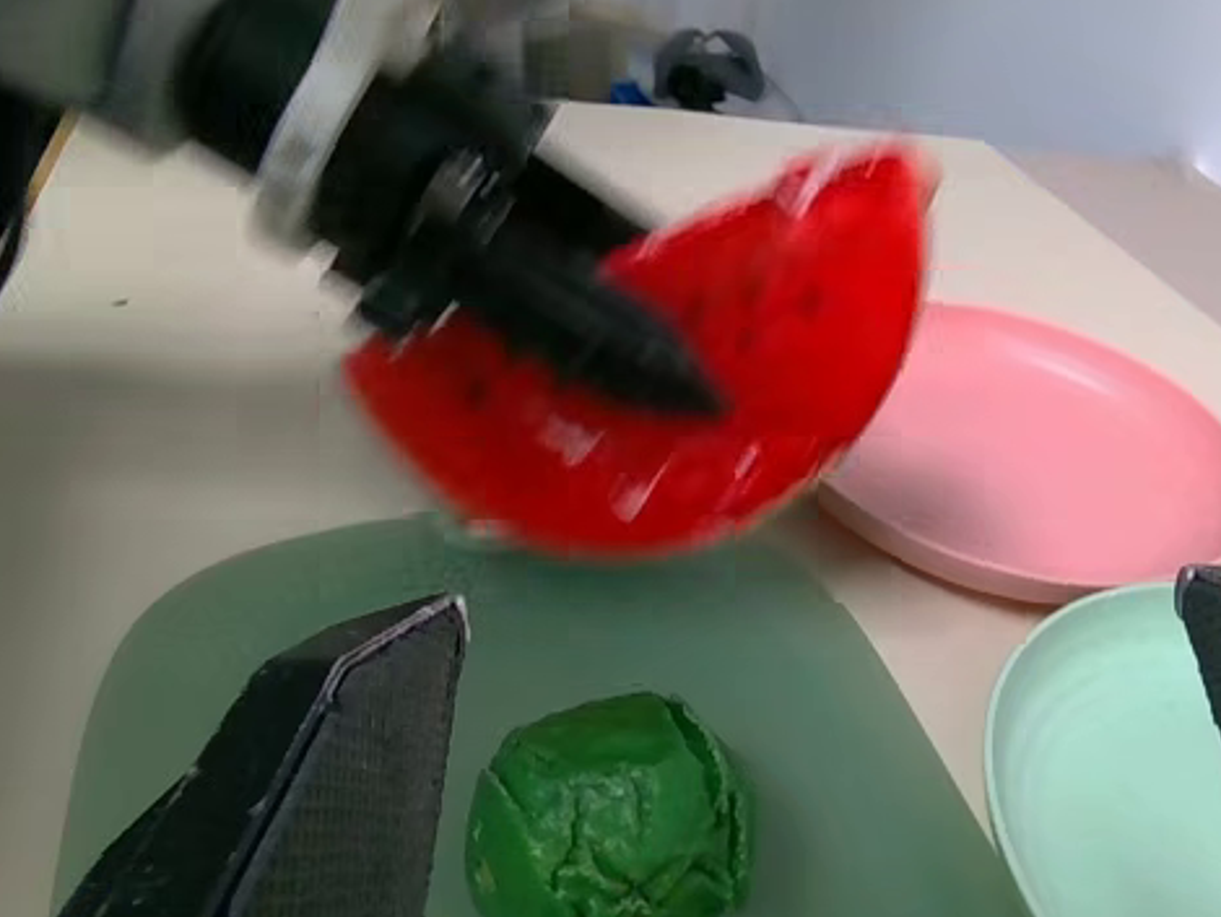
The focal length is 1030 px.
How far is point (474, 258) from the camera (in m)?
0.224
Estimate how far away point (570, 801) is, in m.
0.195
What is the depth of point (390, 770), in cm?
7.9
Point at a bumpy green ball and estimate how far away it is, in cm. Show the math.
Position in the image: (611, 814)
Edge pixels: (470, 877), (750, 791)
Size in the image = √((750 - 470)² + (877 - 791)²) = 293 px
True size ≈ 5.8 cm
Depth = focal length · true size / size in the image = 1030 · 5.8 / 293 = 20.4 cm
